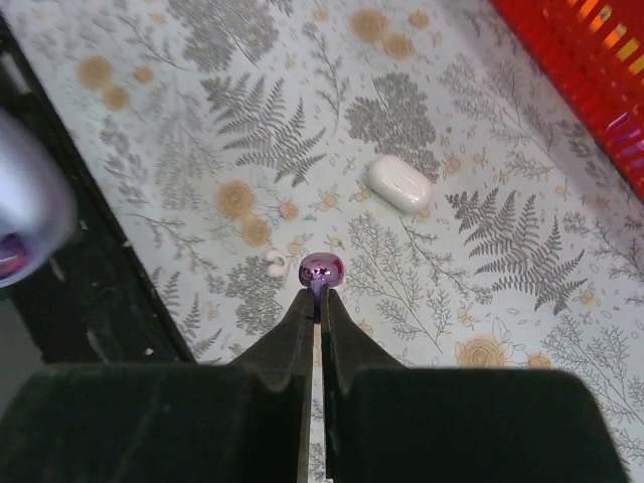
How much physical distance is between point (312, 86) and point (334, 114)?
40 millimetres

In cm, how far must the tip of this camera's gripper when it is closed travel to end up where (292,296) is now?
24.5

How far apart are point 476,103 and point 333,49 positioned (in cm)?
16.1

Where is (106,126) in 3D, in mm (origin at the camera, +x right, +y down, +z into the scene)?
(-232, -128, 420)

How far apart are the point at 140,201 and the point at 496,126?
14.83 inches

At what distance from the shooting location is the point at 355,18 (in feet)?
1.397

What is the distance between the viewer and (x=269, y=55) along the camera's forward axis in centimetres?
42.4

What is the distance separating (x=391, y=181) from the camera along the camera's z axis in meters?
0.377

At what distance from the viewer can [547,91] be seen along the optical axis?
408mm

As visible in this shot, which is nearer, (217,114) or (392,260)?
(392,260)

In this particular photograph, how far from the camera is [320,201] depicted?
15.81 inches

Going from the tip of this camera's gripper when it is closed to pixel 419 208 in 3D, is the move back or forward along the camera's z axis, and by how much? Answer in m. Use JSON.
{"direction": "forward", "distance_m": 0.231}

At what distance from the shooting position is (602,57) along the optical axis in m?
0.337

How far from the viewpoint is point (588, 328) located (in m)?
0.378

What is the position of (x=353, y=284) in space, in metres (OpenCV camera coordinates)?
(0.031, 0.038, 0.390)

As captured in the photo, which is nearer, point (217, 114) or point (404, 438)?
point (404, 438)

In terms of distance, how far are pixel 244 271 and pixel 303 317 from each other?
0.296 meters

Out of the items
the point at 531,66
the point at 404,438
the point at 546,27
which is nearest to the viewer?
the point at 404,438

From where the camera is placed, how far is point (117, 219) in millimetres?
409

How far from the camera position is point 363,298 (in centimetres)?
38.8

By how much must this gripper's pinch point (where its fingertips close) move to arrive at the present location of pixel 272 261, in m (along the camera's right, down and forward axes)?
(-0.048, -0.004, 0.243)

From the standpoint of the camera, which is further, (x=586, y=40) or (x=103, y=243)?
(x=103, y=243)

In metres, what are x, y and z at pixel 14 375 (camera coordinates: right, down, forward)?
(-0.308, 0.130, 0.391)

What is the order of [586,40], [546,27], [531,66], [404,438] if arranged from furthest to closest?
[531,66] → [546,27] → [586,40] → [404,438]

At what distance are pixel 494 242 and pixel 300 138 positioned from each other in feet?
0.730

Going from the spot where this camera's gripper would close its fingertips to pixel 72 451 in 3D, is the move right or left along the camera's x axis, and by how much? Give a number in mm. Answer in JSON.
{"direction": "left", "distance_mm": 18}

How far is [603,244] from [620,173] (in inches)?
2.97
